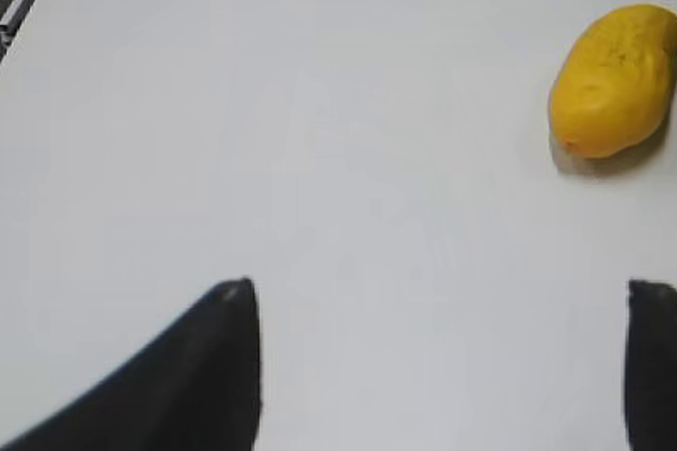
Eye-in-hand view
Does the TCP fall short of the mango at pixel (x=617, y=77) after 20 cm along its heading? yes
left or right of the jaws: the mango at pixel (x=617, y=77) right
